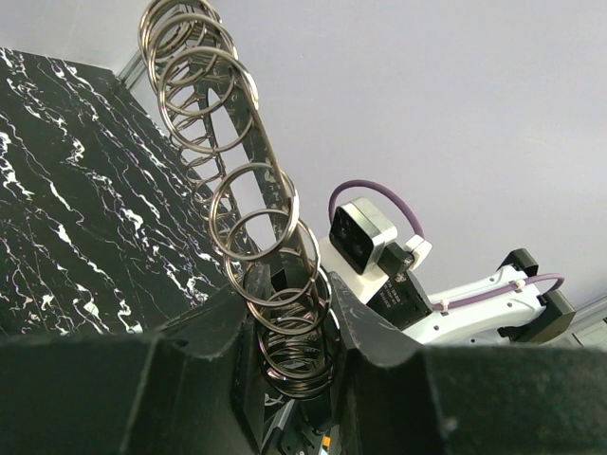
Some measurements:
Q1. How far away does the spot at (246, 47) sit from the point where this was shot?
1) 0.45 m 2) 0.79 m 3) 0.26 m
A1. 2

Q2. Please tell me the depth of the spot at (556, 198) as seen from the camera.
1) 6.39 m 2) 0.71 m 3) 3.07 m 4) 1.48 m
A2. 2

Q3. What depth does the camera see the spot at (141, 278) at?
1) 0.36 m 2) 0.53 m
A3. 2

Q4. Need the closer of the spot at (134, 319) and the spot at (360, 55) to the camera.
1) the spot at (134, 319) 2) the spot at (360, 55)
A4. 1

Q5. Give me the depth of the spot at (155, 204).
1) 1.39 m 2) 0.65 m
A5. 2

Q6. Find the real distance, not the image one, between the spot at (310, 36) and the spot at (360, 55).
1) 0.19 m 2) 0.11 m 3) 0.32 m 4) 0.54 m
A6. 2

